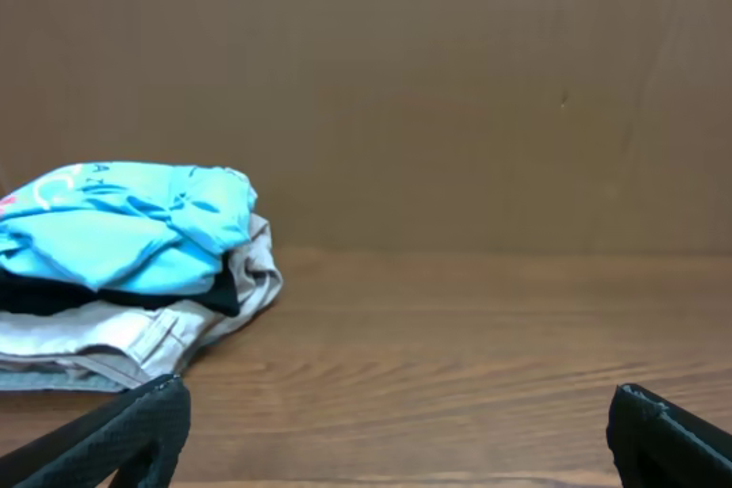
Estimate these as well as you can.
**Question:** The black garment at [2, 292] — left of the gripper or not?
**Answer:** Yes

**Question:** fingertips to the black garment at [2, 292], forward component along the approach axis only? Tell me briefly.
**Answer:** Looks like 21.3 cm.

